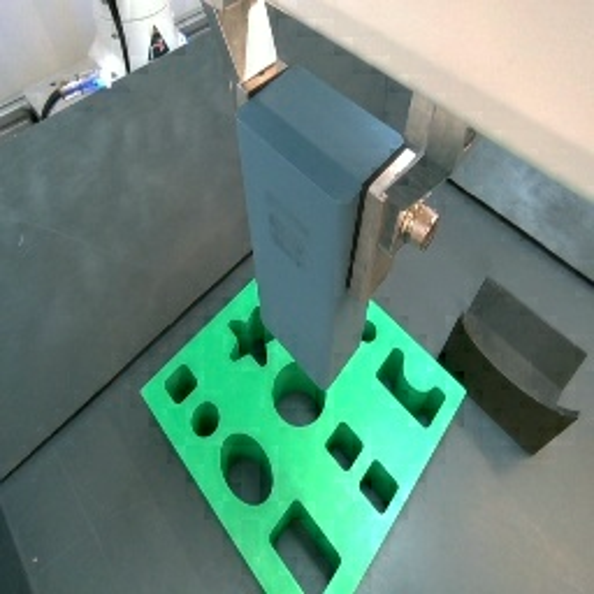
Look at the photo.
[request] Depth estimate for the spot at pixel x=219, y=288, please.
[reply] 476 millimeters.
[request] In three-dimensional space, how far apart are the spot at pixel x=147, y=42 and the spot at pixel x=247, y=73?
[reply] It's about 524 millimeters.
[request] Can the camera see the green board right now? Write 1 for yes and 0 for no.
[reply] 1
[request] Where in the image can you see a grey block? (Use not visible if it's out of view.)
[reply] x=314, y=221
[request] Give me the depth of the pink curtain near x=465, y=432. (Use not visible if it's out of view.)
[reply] not visible
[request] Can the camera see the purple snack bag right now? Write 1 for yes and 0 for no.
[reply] 0
